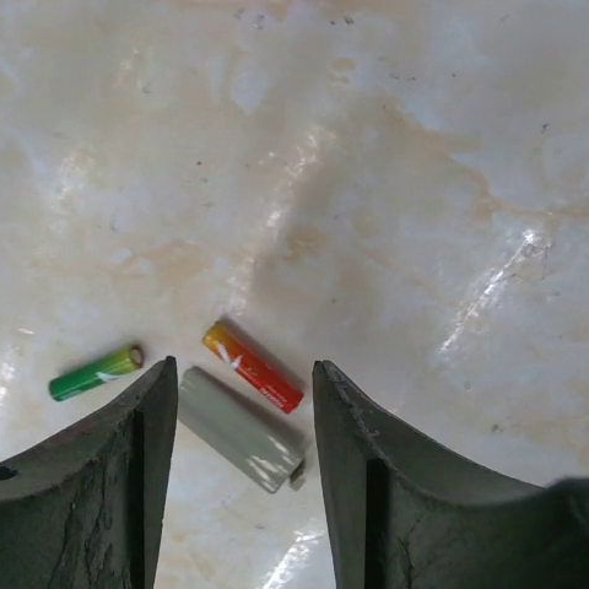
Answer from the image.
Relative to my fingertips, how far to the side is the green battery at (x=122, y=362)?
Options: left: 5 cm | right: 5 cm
left: 5 cm
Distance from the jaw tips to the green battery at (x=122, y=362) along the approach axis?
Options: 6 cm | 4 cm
4 cm
